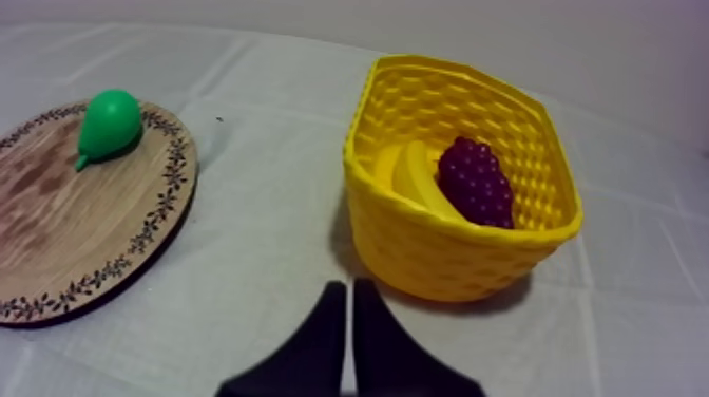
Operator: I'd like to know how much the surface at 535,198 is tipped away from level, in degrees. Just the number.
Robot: 74
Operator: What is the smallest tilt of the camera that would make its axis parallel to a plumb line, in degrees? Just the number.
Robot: 45
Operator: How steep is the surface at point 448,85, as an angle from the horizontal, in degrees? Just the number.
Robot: 90
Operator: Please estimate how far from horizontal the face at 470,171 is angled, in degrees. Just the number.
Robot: 23
